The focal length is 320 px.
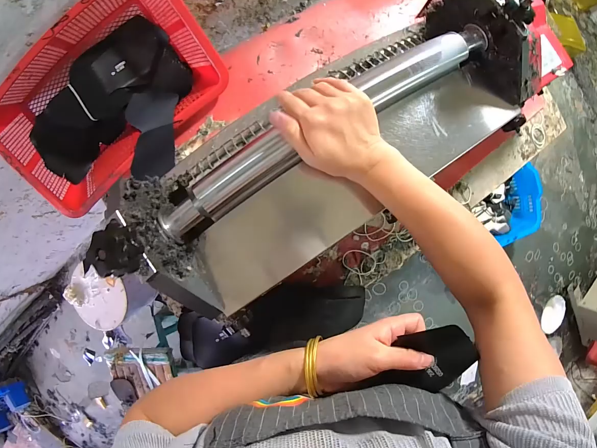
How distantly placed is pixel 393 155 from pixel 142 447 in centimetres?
36.9

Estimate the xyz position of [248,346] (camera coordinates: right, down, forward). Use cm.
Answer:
(-9.2, 22.0, 53.1)

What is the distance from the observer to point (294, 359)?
260 millimetres

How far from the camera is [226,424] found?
0.675ft

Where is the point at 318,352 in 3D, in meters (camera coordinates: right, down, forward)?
(0.017, 0.111, 0.257)

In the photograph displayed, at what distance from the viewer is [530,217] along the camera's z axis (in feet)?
3.657

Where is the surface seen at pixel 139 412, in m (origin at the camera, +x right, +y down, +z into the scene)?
(-0.166, 0.188, 0.248)

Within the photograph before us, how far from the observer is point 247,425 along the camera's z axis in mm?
200

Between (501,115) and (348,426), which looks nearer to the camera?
(348,426)

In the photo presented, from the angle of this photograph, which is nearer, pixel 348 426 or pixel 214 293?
pixel 348 426

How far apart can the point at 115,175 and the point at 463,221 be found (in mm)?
527

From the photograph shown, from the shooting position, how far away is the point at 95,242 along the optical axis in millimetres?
212

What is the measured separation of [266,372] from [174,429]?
0.370 ft

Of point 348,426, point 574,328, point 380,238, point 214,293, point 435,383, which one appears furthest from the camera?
point 574,328

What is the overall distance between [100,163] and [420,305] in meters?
1.312

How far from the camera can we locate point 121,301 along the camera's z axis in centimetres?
94.2

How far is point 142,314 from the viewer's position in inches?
49.63

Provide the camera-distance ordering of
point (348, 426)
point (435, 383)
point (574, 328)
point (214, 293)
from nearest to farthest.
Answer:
point (348, 426) → point (435, 383) → point (214, 293) → point (574, 328)

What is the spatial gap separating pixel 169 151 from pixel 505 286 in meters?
0.529

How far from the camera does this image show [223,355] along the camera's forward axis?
524 mm

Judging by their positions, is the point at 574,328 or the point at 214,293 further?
the point at 574,328

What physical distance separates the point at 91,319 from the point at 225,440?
1044mm

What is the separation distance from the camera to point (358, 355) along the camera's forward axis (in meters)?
0.240
